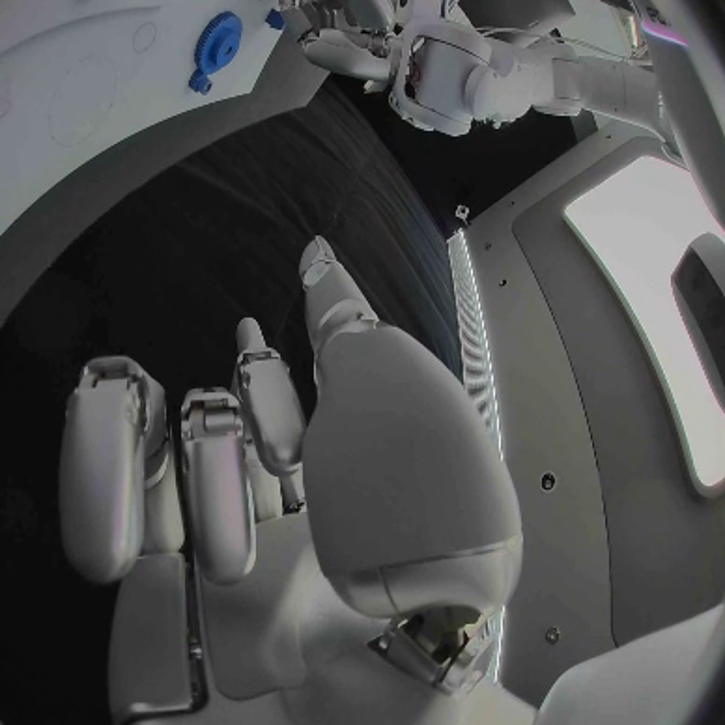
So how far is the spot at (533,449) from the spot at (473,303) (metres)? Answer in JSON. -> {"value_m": 1.23}
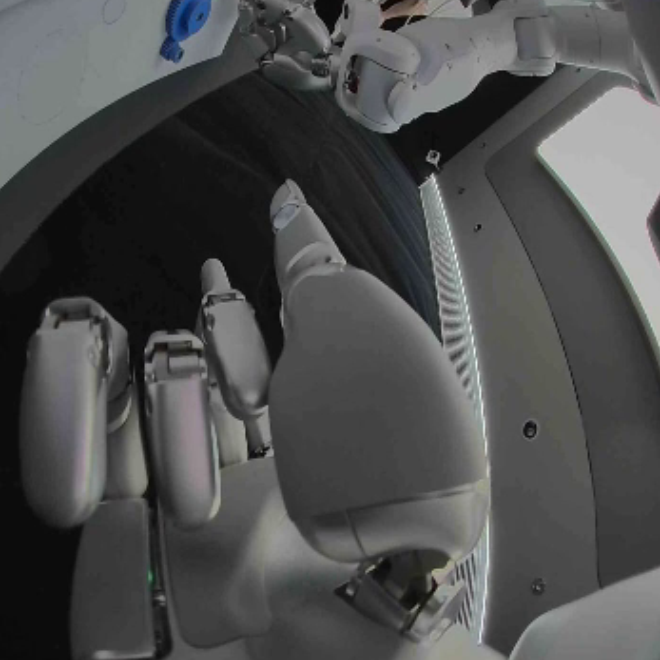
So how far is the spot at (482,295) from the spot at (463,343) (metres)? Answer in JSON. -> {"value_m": 0.33}
